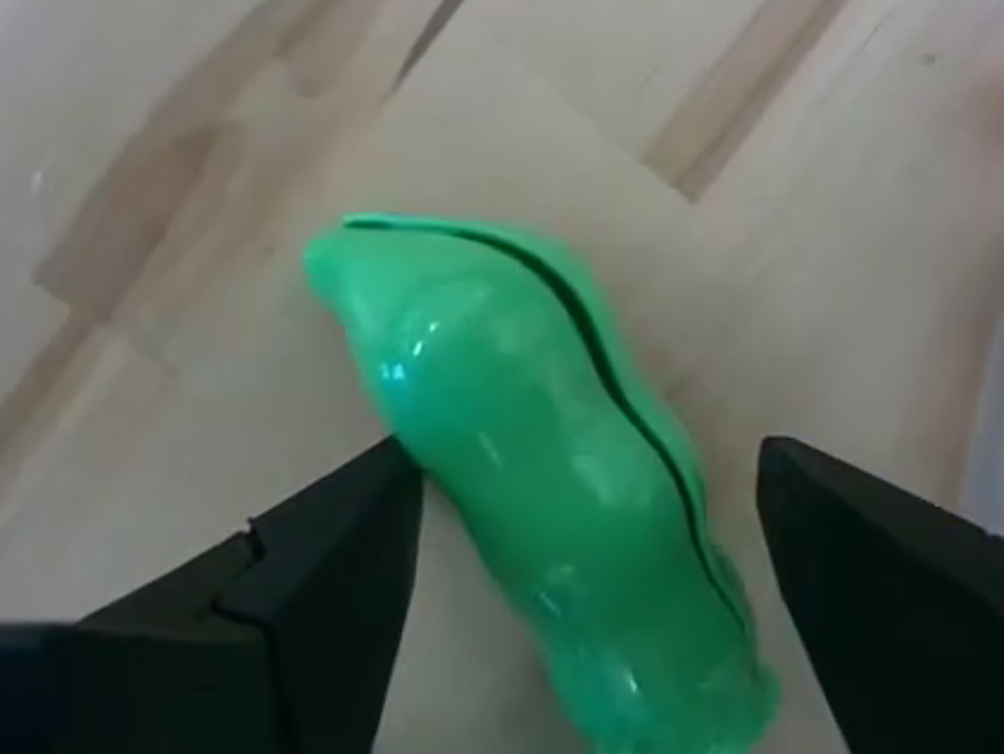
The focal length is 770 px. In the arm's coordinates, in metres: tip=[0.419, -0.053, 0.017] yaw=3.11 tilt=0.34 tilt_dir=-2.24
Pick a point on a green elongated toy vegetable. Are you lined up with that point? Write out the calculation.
Green elongated toy vegetable: at (529, 419)
Going straight down, the gripper lands at: (594, 467)
Offset right in the image ≈ -0.010 m
Offset up in the image ≈ 0.009 m
Image right, in the arm's axes = (cos(yaw), sin(yaw)) = (cos(3.11), sin(3.11)) = (-1.000, 0.032)
Image up, in the arm's axes = (-sin(yaw), cos(yaw)) = (-0.032, -1.000)
Move = offset right * image right + offset up * image up = -0.010 * (-1.000, 0.032) + 0.009 * (-0.032, -1.000) = (0.010, -0.009) m
Target = tip + move = (0.419, -0.053) + (0.010, -0.009) = (0.429, -0.062) m
Length of the move = sqrt(0.010^2 + (-0.009)^2) = 0.013 m
Lined up (within 0.02 m)? 0.013 < 0.02, so yes
